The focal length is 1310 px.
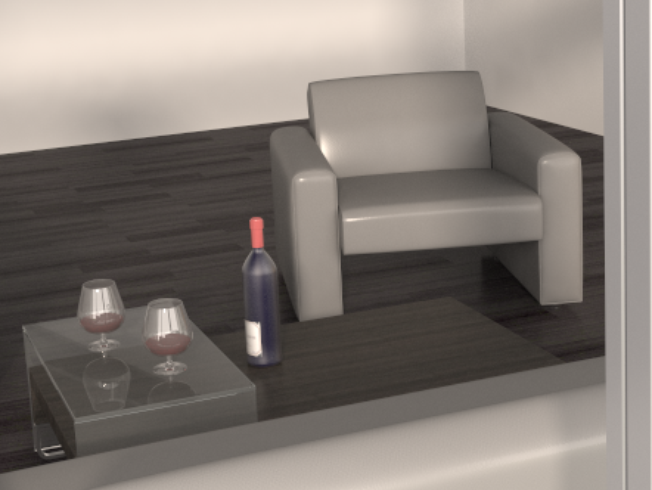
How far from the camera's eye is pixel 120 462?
7.67 feet

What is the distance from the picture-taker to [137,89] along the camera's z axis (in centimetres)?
777

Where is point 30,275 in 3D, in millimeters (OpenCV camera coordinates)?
(-1151, 117, 5053)

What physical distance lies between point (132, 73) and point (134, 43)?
0.18m

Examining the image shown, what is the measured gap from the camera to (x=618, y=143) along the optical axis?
121cm

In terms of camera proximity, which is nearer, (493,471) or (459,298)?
(493,471)

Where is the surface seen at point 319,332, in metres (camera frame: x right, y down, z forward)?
(-0.02, 0.23, 3.49)

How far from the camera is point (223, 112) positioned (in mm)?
8012

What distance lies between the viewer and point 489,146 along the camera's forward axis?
4.79 m

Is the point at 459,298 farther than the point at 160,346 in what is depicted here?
Yes

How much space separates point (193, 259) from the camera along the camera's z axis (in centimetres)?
518

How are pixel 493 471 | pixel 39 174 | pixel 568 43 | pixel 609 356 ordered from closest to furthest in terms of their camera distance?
1. pixel 609 356
2. pixel 493 471
3. pixel 39 174
4. pixel 568 43

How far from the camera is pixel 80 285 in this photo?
4.89 meters

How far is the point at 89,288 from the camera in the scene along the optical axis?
3085 millimetres

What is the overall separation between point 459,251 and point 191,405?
96.4 inches

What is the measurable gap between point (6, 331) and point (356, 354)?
158 cm

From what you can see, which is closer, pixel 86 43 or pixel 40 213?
pixel 40 213

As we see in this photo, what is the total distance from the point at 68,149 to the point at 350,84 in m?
3.23

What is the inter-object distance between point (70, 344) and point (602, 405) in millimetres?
1723

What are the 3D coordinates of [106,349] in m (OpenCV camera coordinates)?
(-0.52, 0.25, 3.13)

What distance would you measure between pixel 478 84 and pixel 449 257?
678 millimetres

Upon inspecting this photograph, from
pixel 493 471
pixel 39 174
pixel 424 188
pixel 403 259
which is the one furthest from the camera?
pixel 39 174

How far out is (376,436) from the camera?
167cm
